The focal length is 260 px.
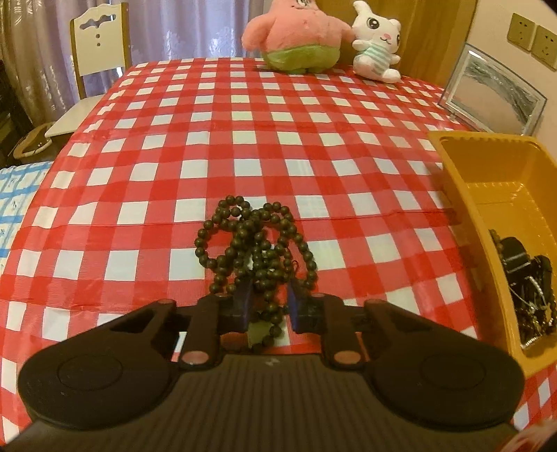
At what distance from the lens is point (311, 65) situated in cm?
42.4

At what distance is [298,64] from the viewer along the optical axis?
16.41 inches

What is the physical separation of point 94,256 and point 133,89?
1.113ft

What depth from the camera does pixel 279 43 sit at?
1.251ft

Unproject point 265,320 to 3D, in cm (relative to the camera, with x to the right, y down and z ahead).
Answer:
(-0.4, 6.6, 16.2)

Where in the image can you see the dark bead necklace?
(254,243)

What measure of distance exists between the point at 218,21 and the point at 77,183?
1.27 metres

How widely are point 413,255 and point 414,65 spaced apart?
0.60m

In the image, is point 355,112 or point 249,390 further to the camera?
point 355,112

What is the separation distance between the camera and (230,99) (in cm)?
35.4

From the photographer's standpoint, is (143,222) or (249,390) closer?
(249,390)

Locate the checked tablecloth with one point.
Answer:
(279, 139)

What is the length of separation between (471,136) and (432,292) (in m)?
0.20

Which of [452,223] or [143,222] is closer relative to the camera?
[143,222]

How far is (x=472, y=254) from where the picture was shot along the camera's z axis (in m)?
0.21

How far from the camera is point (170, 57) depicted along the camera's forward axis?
113.1 cm

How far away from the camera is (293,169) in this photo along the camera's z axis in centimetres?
26.5

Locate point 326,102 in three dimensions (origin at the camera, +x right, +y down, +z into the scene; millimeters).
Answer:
(87, -186, 373)

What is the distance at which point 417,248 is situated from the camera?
0.21 metres
